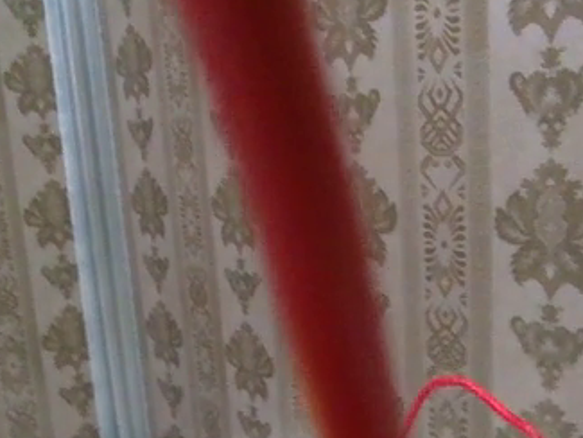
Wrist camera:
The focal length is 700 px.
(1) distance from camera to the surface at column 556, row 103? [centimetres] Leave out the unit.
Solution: 37.1
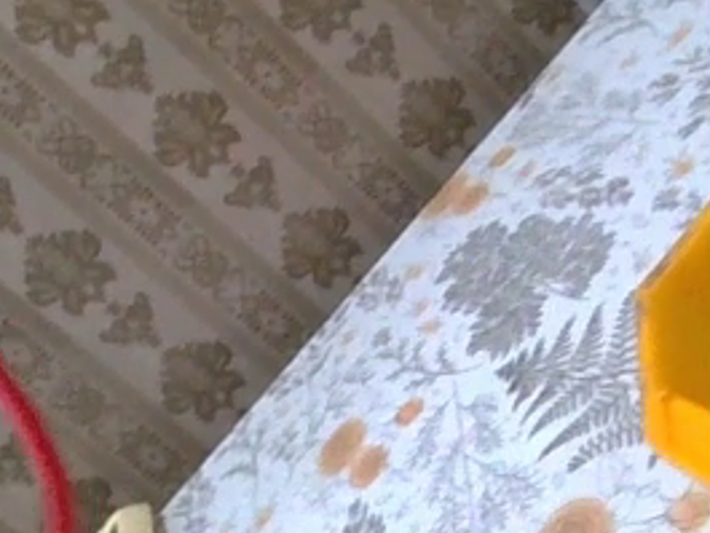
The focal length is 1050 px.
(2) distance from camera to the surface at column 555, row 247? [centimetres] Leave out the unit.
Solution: 61.4
